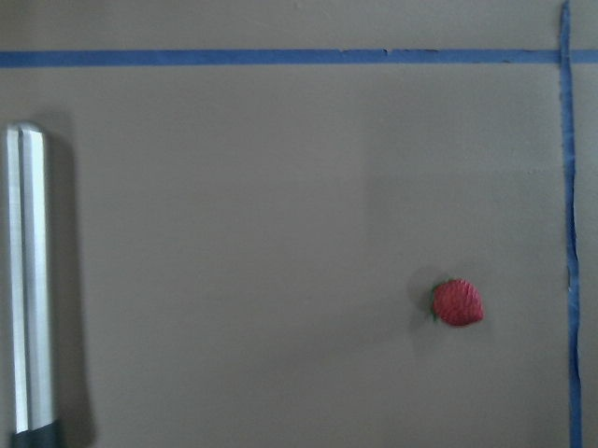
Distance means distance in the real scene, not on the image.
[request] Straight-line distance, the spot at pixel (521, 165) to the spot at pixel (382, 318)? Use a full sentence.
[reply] distance from the spot at pixel (521, 165) to the spot at pixel (382, 318) is roughly 14.7 centimetres
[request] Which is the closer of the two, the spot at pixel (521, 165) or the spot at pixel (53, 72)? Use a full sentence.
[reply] When the spot at pixel (521, 165) and the spot at pixel (53, 72) are compared by distance to the camera, the closer is the spot at pixel (53, 72).
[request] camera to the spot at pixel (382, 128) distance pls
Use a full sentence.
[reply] The photo places the spot at pixel (382, 128) at a depth of 29.2 centimetres.
